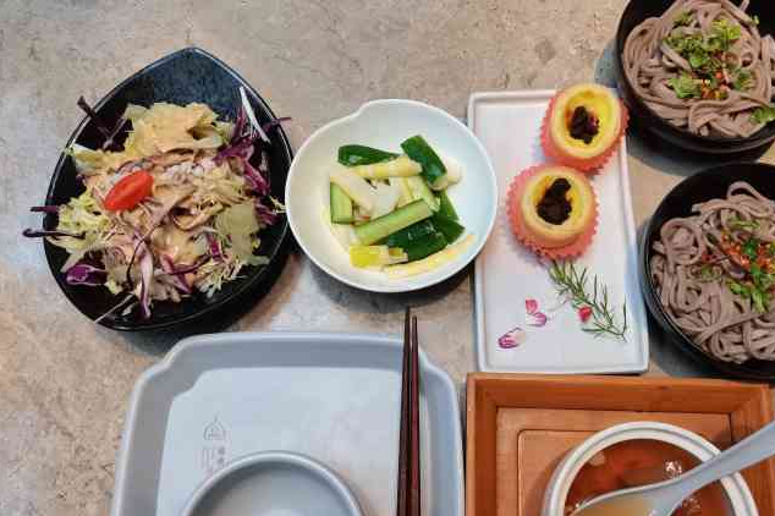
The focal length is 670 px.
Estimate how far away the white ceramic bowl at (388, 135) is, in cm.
46.1
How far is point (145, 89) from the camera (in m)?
0.41
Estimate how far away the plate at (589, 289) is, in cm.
47.2
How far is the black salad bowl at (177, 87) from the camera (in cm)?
44.9
